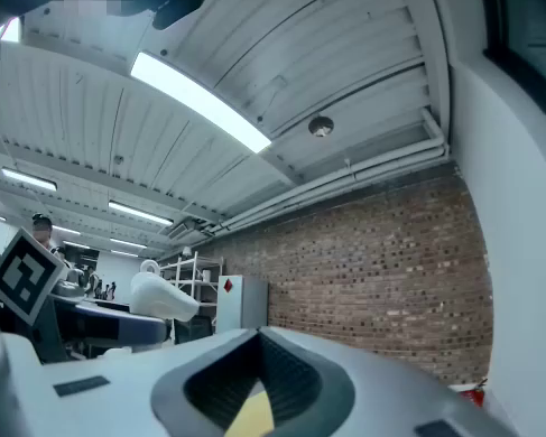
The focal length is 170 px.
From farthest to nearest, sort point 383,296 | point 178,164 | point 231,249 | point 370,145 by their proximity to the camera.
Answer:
point 231,249, point 178,164, point 370,145, point 383,296

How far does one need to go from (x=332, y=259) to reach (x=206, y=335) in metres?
1.724

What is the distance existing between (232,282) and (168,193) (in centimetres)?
184.5

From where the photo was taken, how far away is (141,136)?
1505mm

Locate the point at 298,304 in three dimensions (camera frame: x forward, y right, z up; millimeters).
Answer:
(1932, 335, -1062)

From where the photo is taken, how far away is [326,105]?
139.3 centimetres

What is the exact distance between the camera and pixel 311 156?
6.515 feet

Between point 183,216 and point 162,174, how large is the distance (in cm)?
136.5

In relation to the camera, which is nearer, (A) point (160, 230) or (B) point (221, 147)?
(B) point (221, 147)

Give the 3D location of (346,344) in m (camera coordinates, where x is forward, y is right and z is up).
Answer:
(1.409, 0.805, -1.290)

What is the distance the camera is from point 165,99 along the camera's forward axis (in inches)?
47.09

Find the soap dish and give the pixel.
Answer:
(164, 296)

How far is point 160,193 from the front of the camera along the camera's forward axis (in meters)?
2.493

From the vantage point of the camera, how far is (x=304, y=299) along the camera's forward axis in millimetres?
1904

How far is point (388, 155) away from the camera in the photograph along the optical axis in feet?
4.624

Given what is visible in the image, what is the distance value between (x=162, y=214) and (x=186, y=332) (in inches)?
102.14

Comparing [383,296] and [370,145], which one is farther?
[370,145]

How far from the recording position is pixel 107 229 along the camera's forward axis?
11.388 ft
